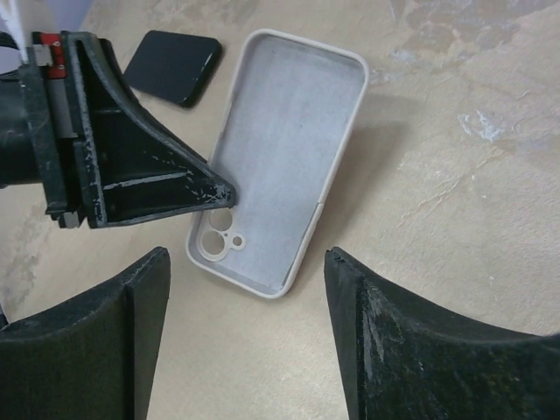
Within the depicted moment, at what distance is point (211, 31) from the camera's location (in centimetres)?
37.2

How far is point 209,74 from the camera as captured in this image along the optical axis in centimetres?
35.0

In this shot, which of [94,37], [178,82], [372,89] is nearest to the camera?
[94,37]

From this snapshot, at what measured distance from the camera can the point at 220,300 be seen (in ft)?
0.872

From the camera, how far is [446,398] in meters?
0.062

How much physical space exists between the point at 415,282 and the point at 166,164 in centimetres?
14.8

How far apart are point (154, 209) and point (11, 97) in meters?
0.090

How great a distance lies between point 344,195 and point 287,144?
0.047 metres

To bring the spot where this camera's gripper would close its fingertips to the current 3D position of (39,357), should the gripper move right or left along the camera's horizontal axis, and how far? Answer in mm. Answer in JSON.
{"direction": "left", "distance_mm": 24}

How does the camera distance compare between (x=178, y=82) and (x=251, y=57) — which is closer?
(x=251, y=57)

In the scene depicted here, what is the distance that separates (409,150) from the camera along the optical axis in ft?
0.740

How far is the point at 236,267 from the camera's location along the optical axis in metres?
0.253

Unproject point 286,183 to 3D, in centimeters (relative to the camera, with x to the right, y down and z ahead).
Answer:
(0.4, -1.6, 23.2)

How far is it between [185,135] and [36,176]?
0.167 meters

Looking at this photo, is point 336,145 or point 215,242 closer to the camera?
point 336,145

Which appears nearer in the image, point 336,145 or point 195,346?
point 336,145

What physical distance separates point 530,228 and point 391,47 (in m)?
0.141

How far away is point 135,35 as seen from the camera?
460 millimetres

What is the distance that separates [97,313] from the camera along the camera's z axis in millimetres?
80

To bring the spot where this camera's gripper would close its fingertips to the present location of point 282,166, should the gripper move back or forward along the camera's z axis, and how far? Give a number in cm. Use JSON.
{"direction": "forward", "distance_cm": 8.3}

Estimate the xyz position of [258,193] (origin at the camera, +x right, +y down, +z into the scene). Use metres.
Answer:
(-0.014, -0.010, 0.239)

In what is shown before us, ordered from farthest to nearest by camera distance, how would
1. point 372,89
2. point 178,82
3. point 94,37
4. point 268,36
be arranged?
point 178,82 > point 372,89 > point 268,36 > point 94,37

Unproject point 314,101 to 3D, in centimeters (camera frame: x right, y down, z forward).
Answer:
(1.9, -6.2, 22.2)

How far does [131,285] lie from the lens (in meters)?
0.100

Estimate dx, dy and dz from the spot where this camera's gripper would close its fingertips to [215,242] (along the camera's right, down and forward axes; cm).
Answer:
(-3.2, 0.5, 11.2)

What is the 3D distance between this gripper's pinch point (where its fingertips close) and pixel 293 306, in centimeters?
9.8

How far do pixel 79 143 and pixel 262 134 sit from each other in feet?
0.337
